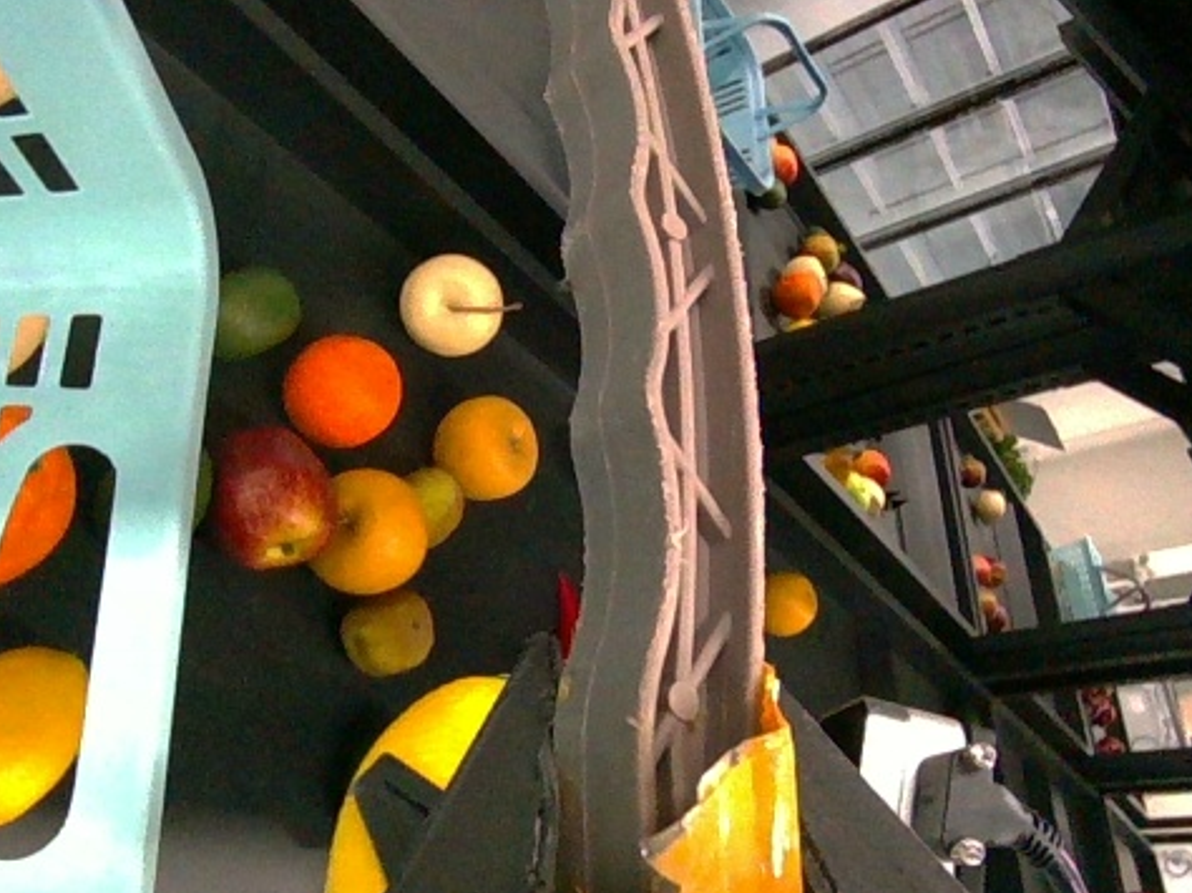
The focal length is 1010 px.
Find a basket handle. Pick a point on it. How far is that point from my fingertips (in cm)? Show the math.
Where the fingertips would meet: at (635, 670), depth ≈ 10.2 cm
Basket handle: at (632, 325), depth ≈ 8.3 cm
Ahead = object depth − fingertip depth = 8.3 − 10.2 = -1.9 cm
Right of the fingertips ≈ -0.2 cm
Down from the fingertips ≈ -3.2 cm
Distance = √(ahead² + right² + down²) = √((-1.9)² + (-0.2)² + (-3.2)²) = 3.7 cm
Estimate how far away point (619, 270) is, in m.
0.086
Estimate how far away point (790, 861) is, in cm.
6.9
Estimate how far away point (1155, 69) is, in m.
0.973
